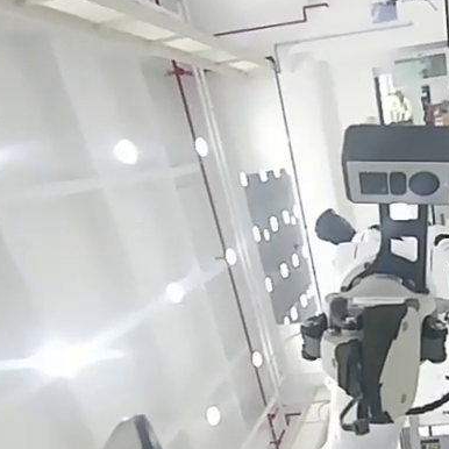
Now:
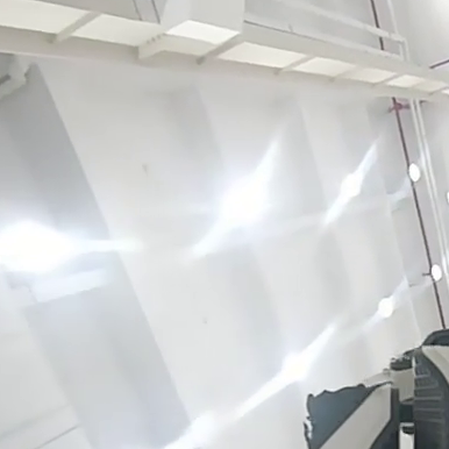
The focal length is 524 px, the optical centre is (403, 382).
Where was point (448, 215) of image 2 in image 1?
[241, 197]
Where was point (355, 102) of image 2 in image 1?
[126, 58]
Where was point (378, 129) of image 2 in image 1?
[156, 93]
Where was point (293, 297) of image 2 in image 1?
[57, 277]
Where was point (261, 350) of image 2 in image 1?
[14, 339]
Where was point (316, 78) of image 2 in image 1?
[74, 19]
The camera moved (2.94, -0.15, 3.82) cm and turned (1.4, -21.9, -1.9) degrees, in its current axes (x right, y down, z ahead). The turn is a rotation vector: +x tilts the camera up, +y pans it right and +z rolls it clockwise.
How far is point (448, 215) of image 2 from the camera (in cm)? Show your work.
Match in image 1: (241, 197)
Lens distortion: small
Without the rotation = (241, 197) rotated by (-1.4, 21.9, 1.9) degrees = (452, 217)
Disparity in x = 452 - 448 = 4 px, too small to triangulate
Estimated depth: about 707.0 cm
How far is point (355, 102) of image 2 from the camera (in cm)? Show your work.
Match in image 1: (126, 58)
Lens distortion: small
Without the rotation = (126, 58) rotated by (-1.4, 21.9, 1.9) degrees = (359, 104)
Disparity in x = 359 - 355 = 4 px, too small to triangulate
Estimated depth: about 644.3 cm
